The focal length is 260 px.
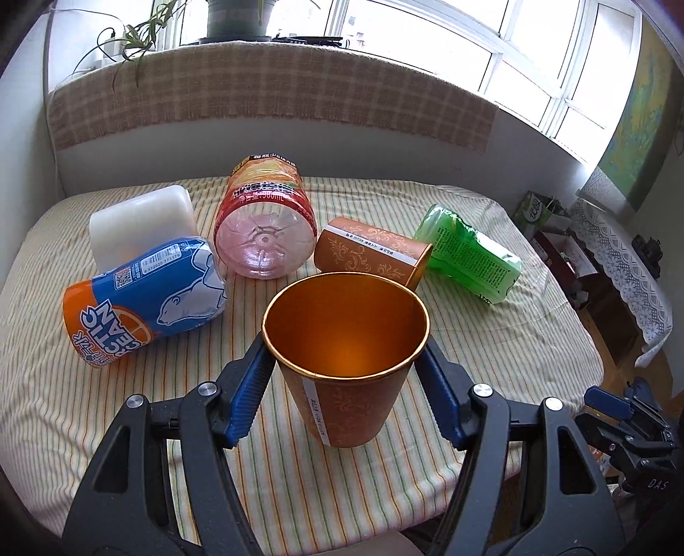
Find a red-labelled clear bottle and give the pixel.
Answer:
[265,226]

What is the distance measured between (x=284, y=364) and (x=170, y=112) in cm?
44.1

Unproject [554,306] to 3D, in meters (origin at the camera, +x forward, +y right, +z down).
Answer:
(0.287, 0.305, 0.051)

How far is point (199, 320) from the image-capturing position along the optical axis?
15.7cm

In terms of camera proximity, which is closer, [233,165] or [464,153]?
[233,165]

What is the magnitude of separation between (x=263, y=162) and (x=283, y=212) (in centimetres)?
7.1

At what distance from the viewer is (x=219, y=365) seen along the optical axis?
16.5 cm

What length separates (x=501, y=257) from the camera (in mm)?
232

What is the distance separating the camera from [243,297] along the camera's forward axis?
20.8cm

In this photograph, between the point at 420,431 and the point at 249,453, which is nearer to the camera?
the point at 249,453

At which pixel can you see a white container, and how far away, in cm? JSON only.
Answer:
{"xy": [141, 222], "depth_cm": 15.7}

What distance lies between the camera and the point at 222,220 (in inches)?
6.81

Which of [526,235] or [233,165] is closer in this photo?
[233,165]

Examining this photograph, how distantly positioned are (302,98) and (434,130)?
264mm

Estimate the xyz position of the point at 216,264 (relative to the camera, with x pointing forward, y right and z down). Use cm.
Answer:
(16.3, -8.5, -0.5)

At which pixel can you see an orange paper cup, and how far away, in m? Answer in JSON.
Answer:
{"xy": [346, 368], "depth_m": 0.147}

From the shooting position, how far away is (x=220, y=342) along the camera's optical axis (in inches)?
6.98

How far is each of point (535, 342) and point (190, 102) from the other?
22.90 inches

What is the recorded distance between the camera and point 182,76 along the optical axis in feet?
0.87

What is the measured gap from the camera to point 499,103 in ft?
3.69
